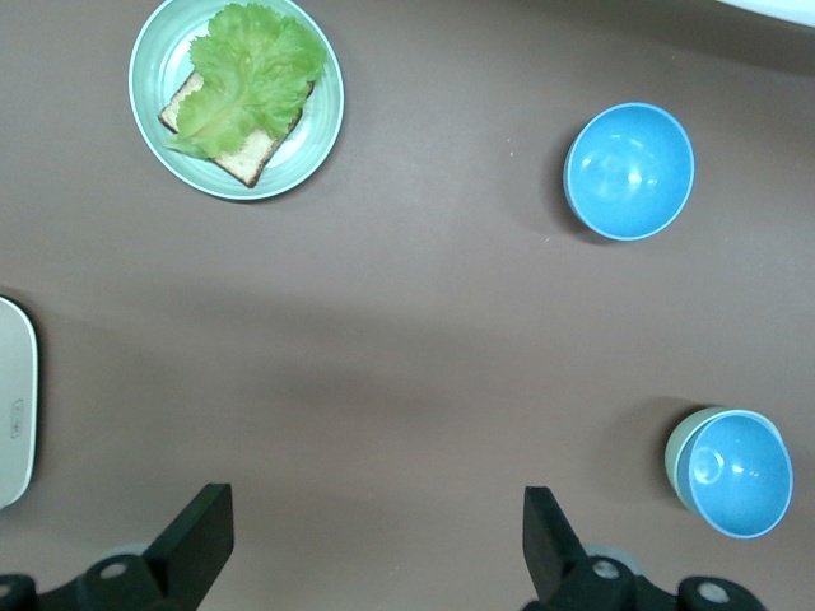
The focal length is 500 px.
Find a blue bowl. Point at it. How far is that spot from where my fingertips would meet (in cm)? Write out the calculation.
Where the fingertips would meet: pixel (380, 497), depth ≈ 16.4 cm
Blue bowl: pixel (737, 475), depth ≈ 59.3 cm
Forward = object depth − fingertip depth = 59.3 − 16.4 = 42.9 cm
Right of the fingertips ≈ 40.6 cm
Down from the fingertips ≈ 13.7 cm
Straight-line distance = √(forward² + right² + down²) = √(42.9² + 40.6² + 13.7²) = 60.6 cm
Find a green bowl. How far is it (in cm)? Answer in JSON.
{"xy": [674, 453], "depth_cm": 56.8}
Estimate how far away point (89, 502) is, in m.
0.546
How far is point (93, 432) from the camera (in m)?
0.532
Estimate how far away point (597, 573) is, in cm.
10.3
